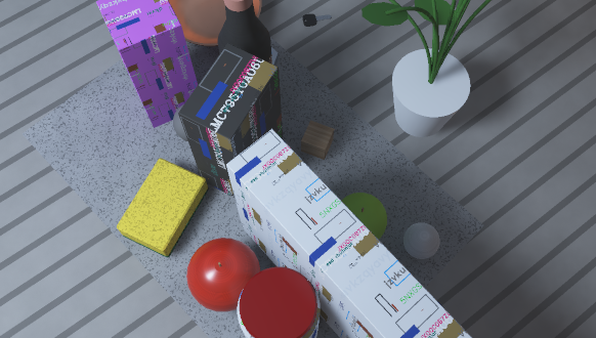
### The sponge @ (x=163, y=207) — depth in inches? Digits only.
32.1

### From where the camera stands, is the bowl @ (x=205, y=1) or the jar @ (x=279, y=314) closer?
jar

### Let me know whether point (x=587, y=43) is farther from the camera than 24 inches.
yes

### What depth would a depth sensor at the camera report for point (x=280, y=47) in inches? Digits only.
37.0

### Find the depth of the box @ (x=350, y=276). Measure in inches. Digits only.
24.2

### Which object has the greater depth, point (x=254, y=51) or point (x=580, y=149)?
point (x=580, y=149)

